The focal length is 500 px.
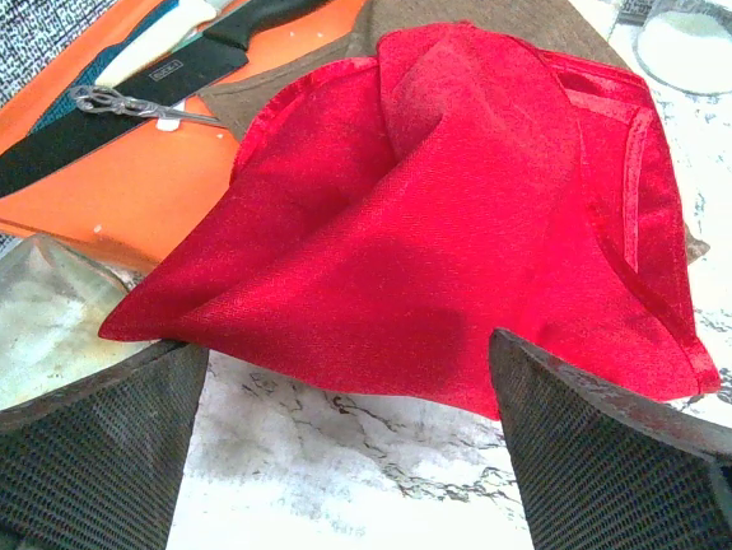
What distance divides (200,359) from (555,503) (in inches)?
3.88

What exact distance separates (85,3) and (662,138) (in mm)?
384

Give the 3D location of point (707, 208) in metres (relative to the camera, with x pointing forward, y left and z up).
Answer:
(0.299, -0.202, 0.040)

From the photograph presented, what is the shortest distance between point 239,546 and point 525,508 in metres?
0.12

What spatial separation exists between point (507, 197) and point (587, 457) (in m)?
0.11

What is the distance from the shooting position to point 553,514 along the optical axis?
0.10 metres

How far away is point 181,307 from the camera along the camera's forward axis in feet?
0.49

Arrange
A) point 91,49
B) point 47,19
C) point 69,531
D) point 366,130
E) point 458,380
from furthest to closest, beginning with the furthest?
point 91,49 > point 47,19 > point 366,130 > point 458,380 > point 69,531

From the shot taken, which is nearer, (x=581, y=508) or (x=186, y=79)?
(x=581, y=508)

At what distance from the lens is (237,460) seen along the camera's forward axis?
0.665 ft

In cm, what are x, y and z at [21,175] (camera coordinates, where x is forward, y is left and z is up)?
(28.1, 20.0, 5.8)

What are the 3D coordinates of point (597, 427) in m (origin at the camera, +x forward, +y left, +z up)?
(0.085, -0.039, -0.026)

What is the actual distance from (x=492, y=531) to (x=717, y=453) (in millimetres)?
154

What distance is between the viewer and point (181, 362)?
0.13 meters

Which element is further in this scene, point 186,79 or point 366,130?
point 186,79

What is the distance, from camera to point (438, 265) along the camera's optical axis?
16.0 centimetres

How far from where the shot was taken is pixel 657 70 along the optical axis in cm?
36.4

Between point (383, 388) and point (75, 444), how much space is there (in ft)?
0.33

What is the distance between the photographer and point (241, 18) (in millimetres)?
359

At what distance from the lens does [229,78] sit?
339 millimetres

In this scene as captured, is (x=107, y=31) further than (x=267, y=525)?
Yes

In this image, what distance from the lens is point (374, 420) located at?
216mm

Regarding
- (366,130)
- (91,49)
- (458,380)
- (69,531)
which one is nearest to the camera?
(69,531)
